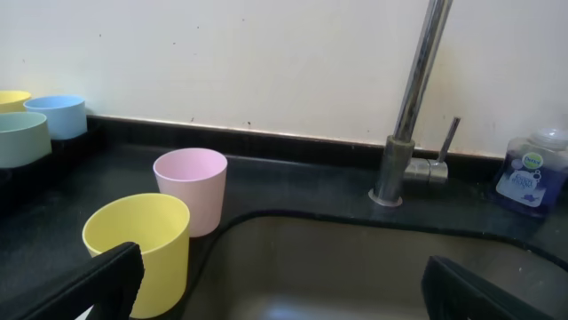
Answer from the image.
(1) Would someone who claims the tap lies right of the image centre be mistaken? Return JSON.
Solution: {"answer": "no"}
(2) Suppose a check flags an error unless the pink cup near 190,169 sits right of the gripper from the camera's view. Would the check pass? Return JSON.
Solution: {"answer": "no"}
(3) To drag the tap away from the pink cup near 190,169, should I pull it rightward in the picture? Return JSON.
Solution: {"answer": "yes"}
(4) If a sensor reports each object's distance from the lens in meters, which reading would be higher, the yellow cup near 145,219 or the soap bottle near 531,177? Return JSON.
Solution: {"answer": "the soap bottle"}
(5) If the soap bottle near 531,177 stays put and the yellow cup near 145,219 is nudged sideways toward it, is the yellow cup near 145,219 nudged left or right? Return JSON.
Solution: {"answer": "right"}
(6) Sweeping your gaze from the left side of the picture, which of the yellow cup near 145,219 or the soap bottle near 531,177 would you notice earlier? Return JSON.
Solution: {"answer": "the yellow cup"}
